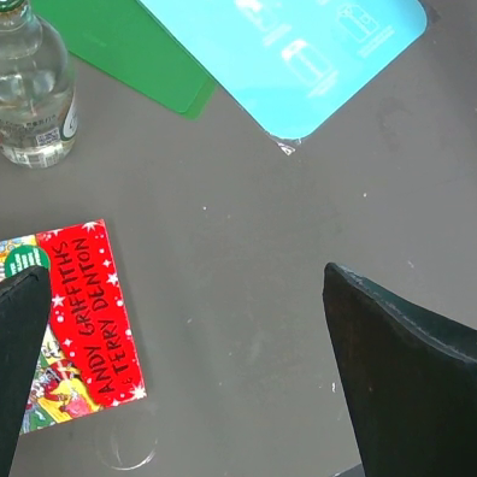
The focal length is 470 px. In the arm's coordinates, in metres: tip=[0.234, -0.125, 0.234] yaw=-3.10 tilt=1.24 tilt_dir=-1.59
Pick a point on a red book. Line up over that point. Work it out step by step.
Red book: at (88, 370)
Where the gripper would land: (139, 342)
Error right in the picture ≈ -0.035 m
Error up in the picture ≈ -0.022 m
Picture right, in the arm's axes = (cos(yaw), sin(yaw)) = (cos(-3.10), sin(-3.10)) = (-0.999, -0.042)
Picture up, in the arm's axes = (-sin(yaw), cos(yaw)) = (0.042, -0.999)
Move = error right × picture right + error up × picture up = -0.035 × (-0.999, -0.042) + (-0.022) × (0.042, -0.999) = (0.034, 0.023) m
New position = tip + move = (0.234, -0.125) + (0.034, 0.023) = (0.268, -0.102) m
Distance to move = √(0.034² + 0.023²) = 0.041 m
Lined up already (within 0.02 m)? 0.041 ≥ 0.02, so no
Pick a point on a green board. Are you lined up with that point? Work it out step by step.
Green board: at (107, 28)
Where the gripper would land: (139, 342)
Error right in the picture ≈ -0.039 m
Error up in the picture ≈ 0.275 m
Picture right, in the arm's axes = (cos(yaw), sin(yaw)) = (cos(-3.10), sin(-3.10)) = (-0.999, -0.042)
Picture up, in the arm's axes = (-sin(yaw), cos(yaw)) = (0.042, -0.999)
Move = error right × picture right + error up × picture up = -0.039 × (-0.999, -0.042) + 0.275 × (0.042, -0.999) = (0.051, -0.273) m
New position = tip + move = (0.234, -0.125) + (0.051, -0.273) = (0.285, -0.398) m
Distance to move = √(0.051² + (-0.273)²) = 0.278 m
Lined up (within 0.02 m)? 0.278 ≥ 0.02, so no
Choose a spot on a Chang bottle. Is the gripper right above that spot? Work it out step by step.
Chang bottle: at (16, 57)
Where the gripper would land: (139, 342)
Error right in the picture ≈ -0.082 m
Error up in the picture ≈ 0.140 m
Picture right, in the arm's axes = (cos(yaw), sin(yaw)) = (cos(-3.10), sin(-3.10)) = (-0.999, -0.042)
Picture up, in the arm's axes = (-sin(yaw), cos(yaw)) = (0.042, -0.999)
Move = error right × picture right + error up × picture up = -0.082 × (-0.999, -0.042) + 0.140 × (0.042, -0.999) = (0.088, -0.136) m
New position = tip + move = (0.234, -0.125) + (0.088, -0.136) = (0.322, -0.261) m
Distance to move = √(0.088² + (-0.136)²) = 0.162 m
Lined up (within 0.02 m)? 0.162 ≥ 0.02, so no
